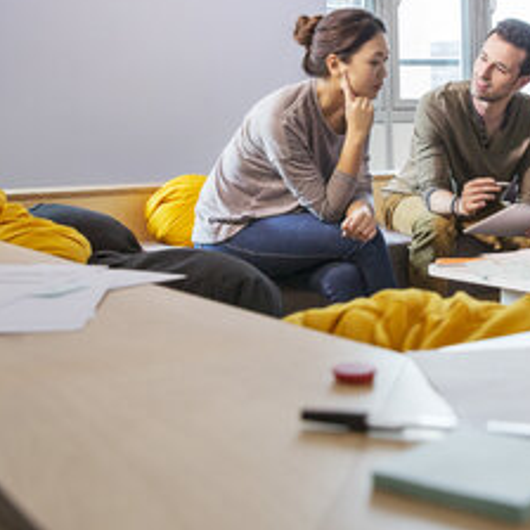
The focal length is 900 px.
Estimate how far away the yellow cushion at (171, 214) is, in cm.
296.3
